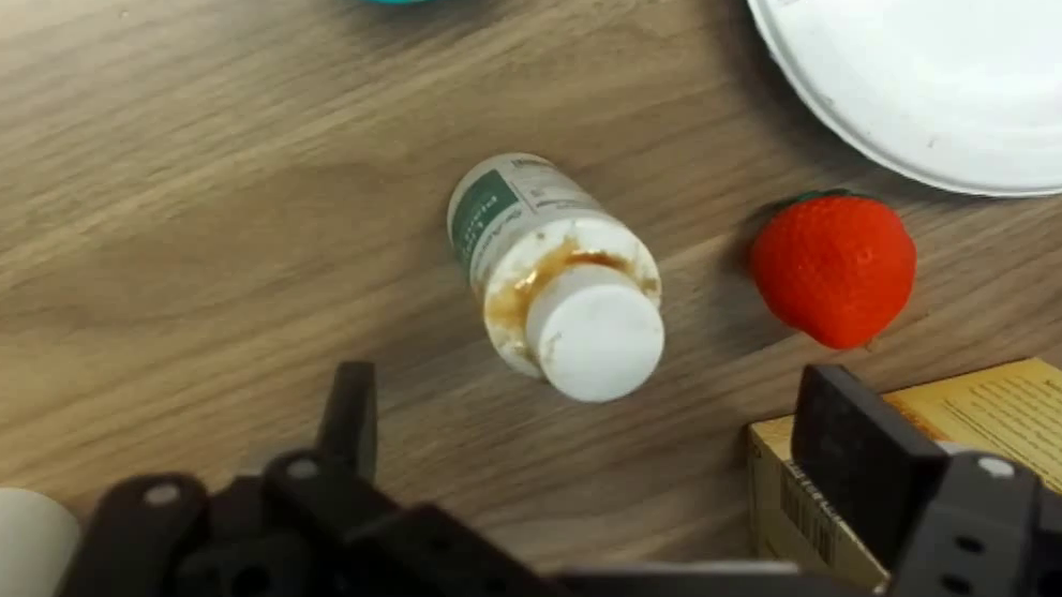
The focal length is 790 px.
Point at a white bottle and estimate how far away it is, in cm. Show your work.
Position in the image: (558, 265)
Edges: (496, 346), (608, 215)
Span in the image = sqrt((608 - 496)**2 + (346 - 215)**2) = 172 px
Actual span ~ 3.8 cm
Distance from the camera = focal length * actual span / span in the image = 790 * 3.8 / 172 = 17.5 cm
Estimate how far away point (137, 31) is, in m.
0.219
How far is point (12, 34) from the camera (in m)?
0.216
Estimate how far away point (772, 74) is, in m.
0.242
